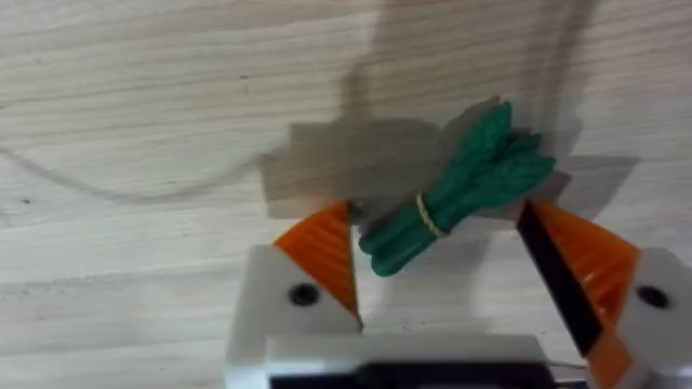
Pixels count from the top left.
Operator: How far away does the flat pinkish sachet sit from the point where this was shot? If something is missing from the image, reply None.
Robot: None
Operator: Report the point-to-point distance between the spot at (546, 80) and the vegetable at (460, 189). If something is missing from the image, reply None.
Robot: 0.05 m
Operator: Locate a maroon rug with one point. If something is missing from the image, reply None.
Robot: None
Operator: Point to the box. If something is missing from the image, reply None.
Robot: None
